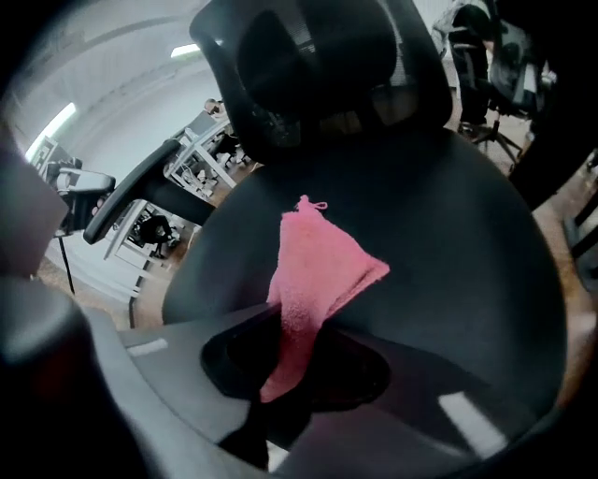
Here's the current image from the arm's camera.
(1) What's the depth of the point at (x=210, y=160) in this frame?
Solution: 125.1 centimetres
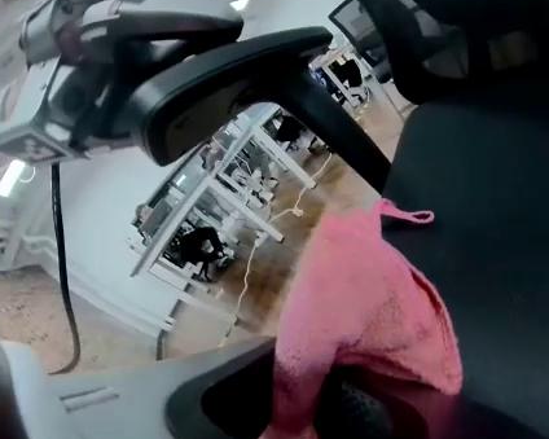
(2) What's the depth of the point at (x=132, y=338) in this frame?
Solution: 232.2 centimetres
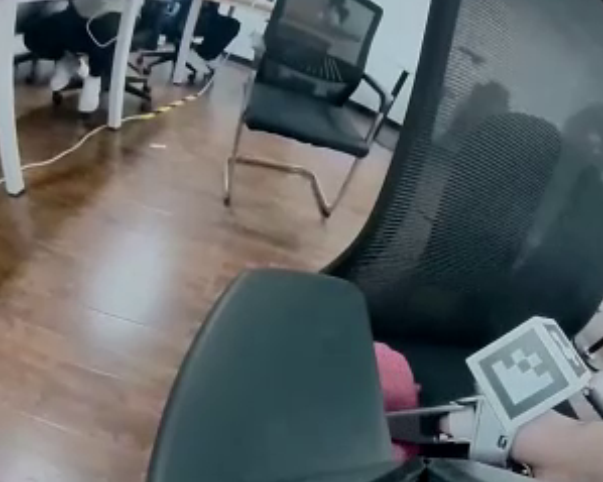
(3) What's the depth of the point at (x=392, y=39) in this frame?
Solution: 251.5 centimetres
